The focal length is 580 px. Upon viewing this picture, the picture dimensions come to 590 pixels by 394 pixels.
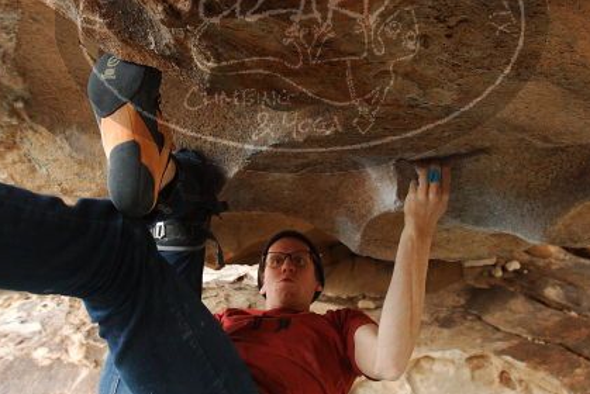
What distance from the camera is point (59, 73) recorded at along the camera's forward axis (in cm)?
190

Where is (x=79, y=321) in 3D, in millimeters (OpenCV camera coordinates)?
(-1130, 650, 3085)

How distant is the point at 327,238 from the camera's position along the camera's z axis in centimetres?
312

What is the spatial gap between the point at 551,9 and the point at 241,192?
4.72 ft

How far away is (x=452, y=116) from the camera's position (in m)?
1.40

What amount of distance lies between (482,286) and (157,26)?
2400 millimetres

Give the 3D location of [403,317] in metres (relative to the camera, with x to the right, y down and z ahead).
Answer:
(0.25, 0.27, 1.32)

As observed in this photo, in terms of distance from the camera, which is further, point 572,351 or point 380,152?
point 572,351

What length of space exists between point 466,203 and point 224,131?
84cm

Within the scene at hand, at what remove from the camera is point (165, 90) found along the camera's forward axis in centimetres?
177

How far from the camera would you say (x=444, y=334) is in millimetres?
2707

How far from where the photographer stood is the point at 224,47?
44.8 inches

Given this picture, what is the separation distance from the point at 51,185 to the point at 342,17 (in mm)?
1892

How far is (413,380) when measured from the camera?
260cm

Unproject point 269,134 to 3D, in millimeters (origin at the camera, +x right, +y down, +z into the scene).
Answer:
(-74, -187, 1706)

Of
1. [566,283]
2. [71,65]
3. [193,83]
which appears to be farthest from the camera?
[566,283]

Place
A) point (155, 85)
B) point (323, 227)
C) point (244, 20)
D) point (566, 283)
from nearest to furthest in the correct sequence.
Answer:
point (244, 20) < point (155, 85) < point (323, 227) < point (566, 283)

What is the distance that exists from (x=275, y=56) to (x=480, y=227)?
1162mm

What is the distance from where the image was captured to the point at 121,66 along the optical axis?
1.20 metres

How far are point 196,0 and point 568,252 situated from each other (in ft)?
9.73

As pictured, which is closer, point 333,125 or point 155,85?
point 155,85

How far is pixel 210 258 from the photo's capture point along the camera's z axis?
3.08 metres

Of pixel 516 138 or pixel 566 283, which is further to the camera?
pixel 566 283
